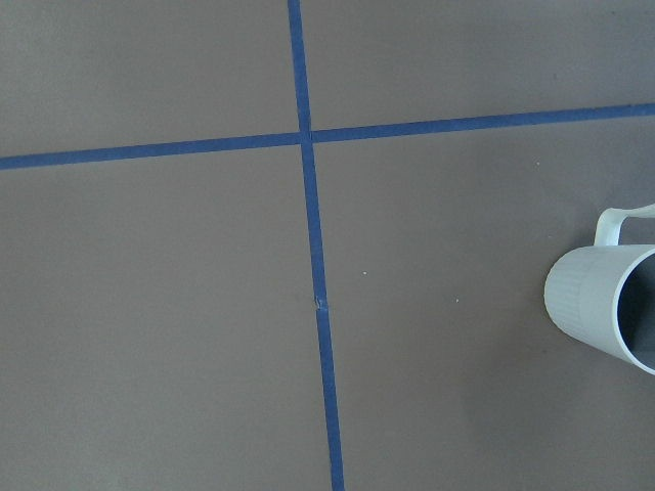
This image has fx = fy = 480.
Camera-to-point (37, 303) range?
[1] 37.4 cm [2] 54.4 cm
1
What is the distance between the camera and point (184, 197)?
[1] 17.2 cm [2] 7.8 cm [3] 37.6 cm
3
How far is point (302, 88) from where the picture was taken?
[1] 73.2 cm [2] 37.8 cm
2
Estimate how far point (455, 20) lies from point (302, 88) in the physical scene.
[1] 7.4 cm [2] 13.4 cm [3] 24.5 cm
2
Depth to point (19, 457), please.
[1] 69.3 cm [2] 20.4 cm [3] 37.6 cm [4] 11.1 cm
3
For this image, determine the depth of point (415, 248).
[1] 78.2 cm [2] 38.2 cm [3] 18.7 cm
2
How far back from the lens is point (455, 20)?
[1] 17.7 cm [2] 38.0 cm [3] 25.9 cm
2
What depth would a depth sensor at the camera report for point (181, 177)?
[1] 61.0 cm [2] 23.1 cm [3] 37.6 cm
3
